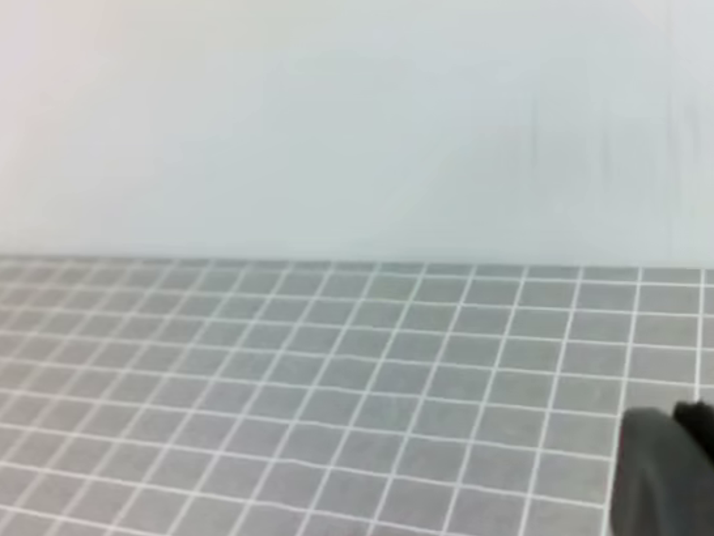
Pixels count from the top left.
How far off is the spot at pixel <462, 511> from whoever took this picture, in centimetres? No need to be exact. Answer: 32 cm
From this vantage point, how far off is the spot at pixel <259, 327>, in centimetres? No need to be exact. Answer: 45 cm
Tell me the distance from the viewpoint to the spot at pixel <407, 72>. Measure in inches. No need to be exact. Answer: 16 in
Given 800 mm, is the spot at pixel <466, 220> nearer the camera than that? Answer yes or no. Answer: yes
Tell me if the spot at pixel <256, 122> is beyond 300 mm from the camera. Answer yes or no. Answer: yes
